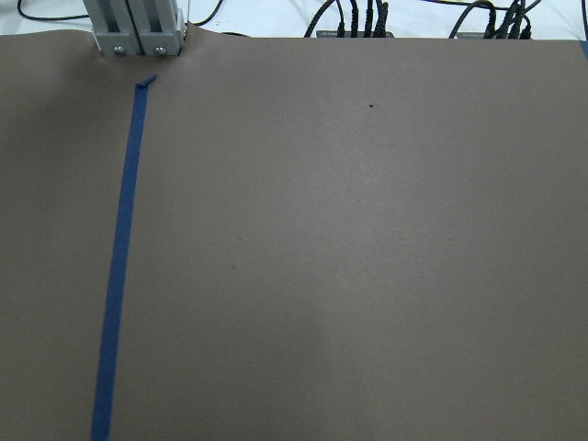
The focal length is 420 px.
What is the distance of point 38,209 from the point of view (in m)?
0.286

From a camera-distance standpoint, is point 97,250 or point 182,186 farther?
point 182,186

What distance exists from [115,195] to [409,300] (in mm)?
213

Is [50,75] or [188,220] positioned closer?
[188,220]

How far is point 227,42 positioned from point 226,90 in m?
0.054

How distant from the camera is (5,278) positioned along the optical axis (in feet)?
0.866

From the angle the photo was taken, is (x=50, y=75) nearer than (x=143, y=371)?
No

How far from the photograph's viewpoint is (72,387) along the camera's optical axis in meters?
0.240

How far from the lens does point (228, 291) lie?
10.69 inches

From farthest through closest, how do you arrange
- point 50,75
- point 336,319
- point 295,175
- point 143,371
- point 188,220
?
point 50,75 → point 295,175 → point 188,220 → point 336,319 → point 143,371

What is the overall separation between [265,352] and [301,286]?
48 mm

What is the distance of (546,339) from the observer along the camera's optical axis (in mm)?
273

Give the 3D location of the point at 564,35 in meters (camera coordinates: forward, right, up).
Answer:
(0.565, 0.360, 0.246)

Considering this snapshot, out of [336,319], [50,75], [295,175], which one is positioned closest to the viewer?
[336,319]

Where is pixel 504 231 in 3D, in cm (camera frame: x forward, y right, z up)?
(30.6, 15.1, -0.9)

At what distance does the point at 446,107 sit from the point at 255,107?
159 millimetres

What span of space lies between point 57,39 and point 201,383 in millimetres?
306

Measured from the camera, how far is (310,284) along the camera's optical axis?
10.94 inches

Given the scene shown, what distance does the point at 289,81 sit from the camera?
1.165ft

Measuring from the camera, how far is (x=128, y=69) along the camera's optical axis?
34.6 centimetres

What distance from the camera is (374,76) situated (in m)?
0.364

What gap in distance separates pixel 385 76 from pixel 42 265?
0.298 m

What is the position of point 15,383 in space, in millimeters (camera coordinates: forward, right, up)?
(238, -158, -93)
